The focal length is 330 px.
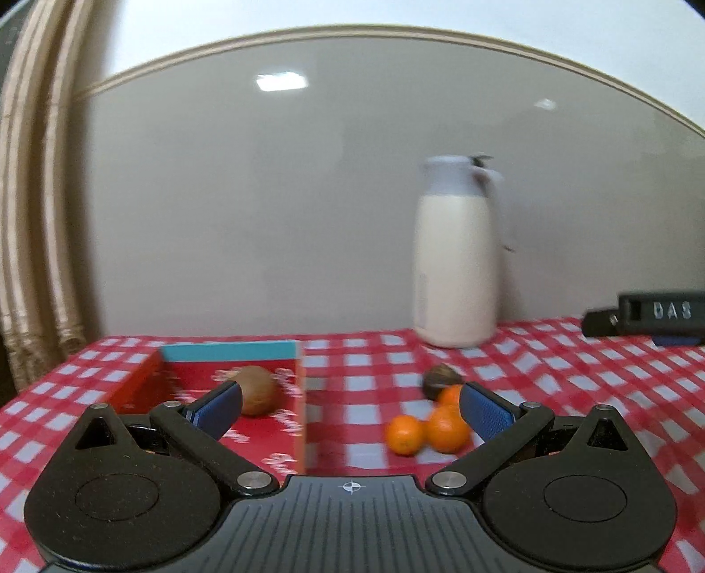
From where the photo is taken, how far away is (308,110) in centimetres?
48.7

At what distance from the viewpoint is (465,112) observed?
49.1 cm

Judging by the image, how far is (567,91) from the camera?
480 millimetres

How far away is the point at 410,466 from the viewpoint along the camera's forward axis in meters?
0.219

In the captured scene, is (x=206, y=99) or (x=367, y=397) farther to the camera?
(x=206, y=99)

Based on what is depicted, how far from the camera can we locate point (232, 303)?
541 mm

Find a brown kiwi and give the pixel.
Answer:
(257, 390)

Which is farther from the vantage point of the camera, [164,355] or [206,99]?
[206,99]

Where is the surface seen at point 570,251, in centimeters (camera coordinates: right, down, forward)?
(41.5, -7.3, 53.6)

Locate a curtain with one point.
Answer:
[32, 218]

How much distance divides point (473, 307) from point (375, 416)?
208 millimetres

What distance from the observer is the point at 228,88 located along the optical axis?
47.5 centimetres

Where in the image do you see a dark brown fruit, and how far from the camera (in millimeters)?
[441,379], 308 millimeters

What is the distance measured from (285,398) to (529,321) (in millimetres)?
427

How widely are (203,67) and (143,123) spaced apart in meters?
0.152

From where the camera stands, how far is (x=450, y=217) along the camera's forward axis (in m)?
0.401

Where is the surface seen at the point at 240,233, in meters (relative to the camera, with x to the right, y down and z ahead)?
(-0.182, -0.088, 0.521)

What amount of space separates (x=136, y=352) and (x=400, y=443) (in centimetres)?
42.7

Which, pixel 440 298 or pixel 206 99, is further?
pixel 206 99

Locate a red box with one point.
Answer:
[290, 432]

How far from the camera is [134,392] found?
24.4cm

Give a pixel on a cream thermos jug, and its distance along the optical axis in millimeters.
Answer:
(457, 259), 404 millimeters
